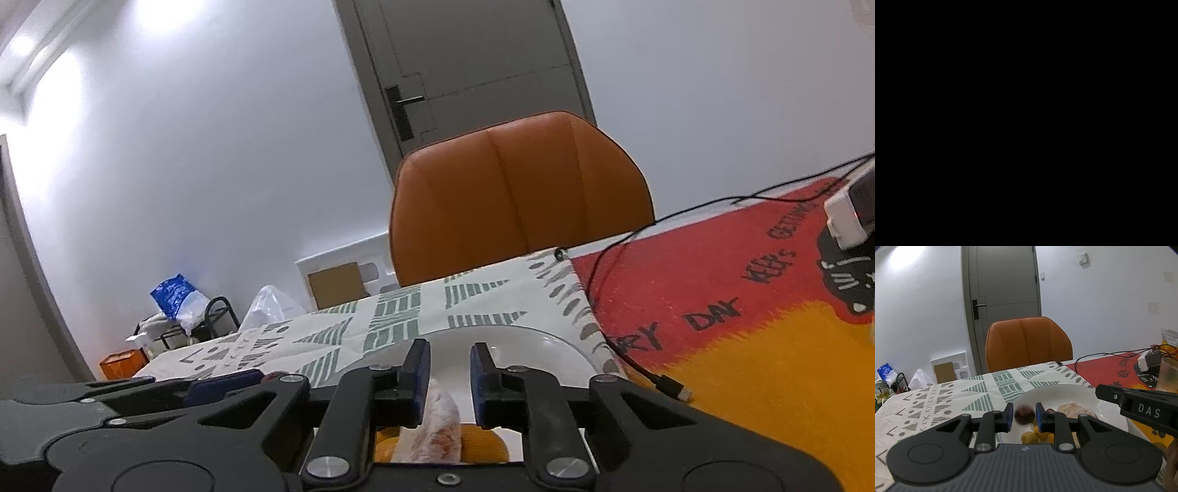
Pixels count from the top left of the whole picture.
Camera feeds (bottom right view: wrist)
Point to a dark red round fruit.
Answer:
[1024, 414]

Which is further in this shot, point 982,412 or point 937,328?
point 937,328

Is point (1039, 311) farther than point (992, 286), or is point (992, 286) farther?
point (1039, 311)

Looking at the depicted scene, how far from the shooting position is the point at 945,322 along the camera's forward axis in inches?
51.61

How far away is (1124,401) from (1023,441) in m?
0.148

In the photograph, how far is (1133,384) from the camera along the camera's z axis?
1.095 feet

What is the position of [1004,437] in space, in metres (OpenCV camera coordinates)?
(-0.029, 0.090, 0.179)

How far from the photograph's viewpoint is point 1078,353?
1.158 m

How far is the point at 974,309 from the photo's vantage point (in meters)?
1.367

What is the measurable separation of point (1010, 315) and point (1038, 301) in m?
0.383

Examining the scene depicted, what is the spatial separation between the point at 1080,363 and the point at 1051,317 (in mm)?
1093

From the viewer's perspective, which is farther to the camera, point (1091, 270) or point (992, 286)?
point (992, 286)

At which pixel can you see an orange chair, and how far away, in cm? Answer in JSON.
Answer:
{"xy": [1028, 344], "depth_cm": 75.0}

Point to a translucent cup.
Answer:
[1168, 375]

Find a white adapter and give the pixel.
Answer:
(1148, 359)

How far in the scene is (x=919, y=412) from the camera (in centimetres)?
28.1

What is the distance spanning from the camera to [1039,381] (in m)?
0.383

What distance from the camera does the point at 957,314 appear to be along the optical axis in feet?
4.347

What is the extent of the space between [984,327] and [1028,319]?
886 mm

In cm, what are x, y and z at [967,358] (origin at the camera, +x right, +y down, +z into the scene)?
(-66.6, -16.6, 153.9)

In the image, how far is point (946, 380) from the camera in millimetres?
1482

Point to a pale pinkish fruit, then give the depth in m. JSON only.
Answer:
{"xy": [1074, 408], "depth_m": 0.193}

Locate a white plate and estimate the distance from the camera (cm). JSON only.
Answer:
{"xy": [1064, 391], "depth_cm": 28.1}
